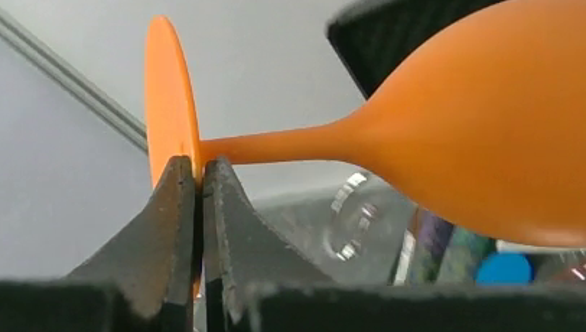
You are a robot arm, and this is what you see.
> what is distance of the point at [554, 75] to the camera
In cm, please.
16 cm
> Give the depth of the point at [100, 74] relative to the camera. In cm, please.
97 cm
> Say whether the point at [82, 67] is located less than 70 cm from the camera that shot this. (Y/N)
N
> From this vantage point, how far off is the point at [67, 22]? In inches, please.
35 in
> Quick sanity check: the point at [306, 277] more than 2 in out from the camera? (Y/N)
Y
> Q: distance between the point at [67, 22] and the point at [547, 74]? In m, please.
0.85 m
